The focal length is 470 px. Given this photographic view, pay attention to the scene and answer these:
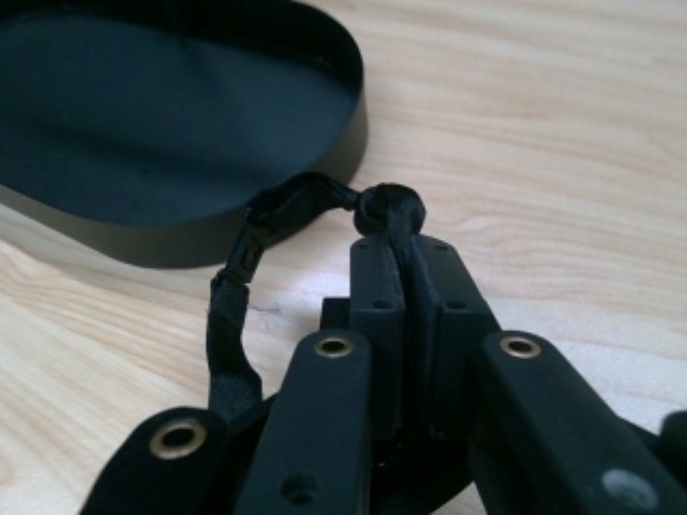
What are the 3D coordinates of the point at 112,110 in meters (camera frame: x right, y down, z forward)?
(-0.123, -0.079, 0.252)

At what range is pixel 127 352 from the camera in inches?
6.73

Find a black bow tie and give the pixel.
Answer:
(389,215)

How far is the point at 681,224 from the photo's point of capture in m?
0.177

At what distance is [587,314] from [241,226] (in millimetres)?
126

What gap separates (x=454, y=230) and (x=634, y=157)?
8.9cm

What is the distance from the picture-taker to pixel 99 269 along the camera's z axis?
194 mm

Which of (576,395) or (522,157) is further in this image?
(522,157)

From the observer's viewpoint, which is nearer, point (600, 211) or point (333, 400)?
point (333, 400)

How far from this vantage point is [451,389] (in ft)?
0.261

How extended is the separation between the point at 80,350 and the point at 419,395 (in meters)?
0.142

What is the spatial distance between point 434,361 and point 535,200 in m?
0.134

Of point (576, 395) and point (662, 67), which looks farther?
point (662, 67)

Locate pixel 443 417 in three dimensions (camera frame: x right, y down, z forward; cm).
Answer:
(1.7, 2.8, 8.0)

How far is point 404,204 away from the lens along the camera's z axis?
0.134 m

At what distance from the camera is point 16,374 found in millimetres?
171

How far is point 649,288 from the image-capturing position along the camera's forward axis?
0.163m

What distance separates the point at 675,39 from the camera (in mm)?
241
